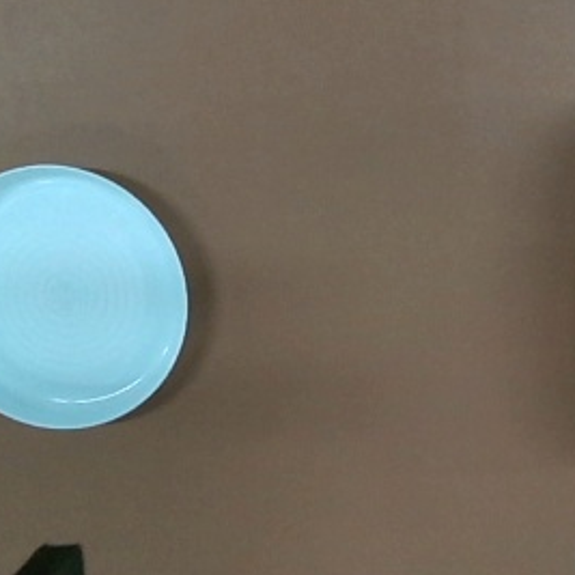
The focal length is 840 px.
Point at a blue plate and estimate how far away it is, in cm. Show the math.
Position in the image: (54, 285)
Endpoints: (54, 166), (54, 427)
Size in the image = 427 - 166 = 261 px
True size: about 18.4 cm
Distance = focal length * true size / size in the image = 840 * 18.4 / 261 = 59.2 cm
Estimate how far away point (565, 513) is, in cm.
59.2
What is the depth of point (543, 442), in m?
0.59
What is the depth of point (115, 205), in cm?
57.1
